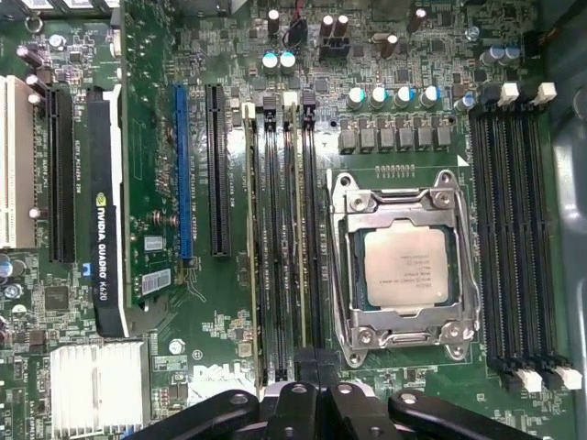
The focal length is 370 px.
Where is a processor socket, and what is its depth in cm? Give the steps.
Location: (408, 265)
Edge pixels: (329, 269), (471, 259)
Apparent size = sqrt((471 - 329)^2 + (269 - 259)^2) = 142 px
Real size: about 7.6 cm
Depth = focal length * real size / apparent size = 370 * 7.6 / 142 = 19.8 cm
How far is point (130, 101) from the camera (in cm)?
12.7
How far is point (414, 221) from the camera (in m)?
0.191
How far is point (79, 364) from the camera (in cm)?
17.8
